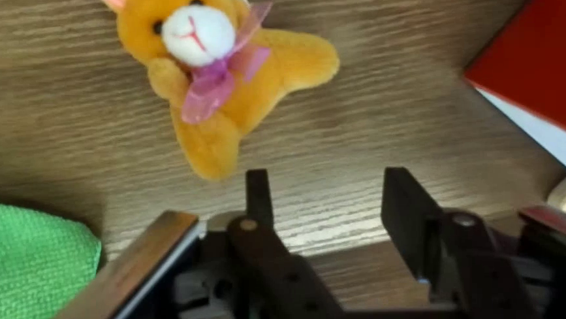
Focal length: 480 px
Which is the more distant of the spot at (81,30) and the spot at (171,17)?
The spot at (81,30).

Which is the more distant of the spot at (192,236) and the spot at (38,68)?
The spot at (38,68).

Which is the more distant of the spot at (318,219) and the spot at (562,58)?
The spot at (318,219).

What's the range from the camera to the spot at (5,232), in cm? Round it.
16 cm.

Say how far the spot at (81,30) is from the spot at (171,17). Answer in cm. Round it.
5 cm.

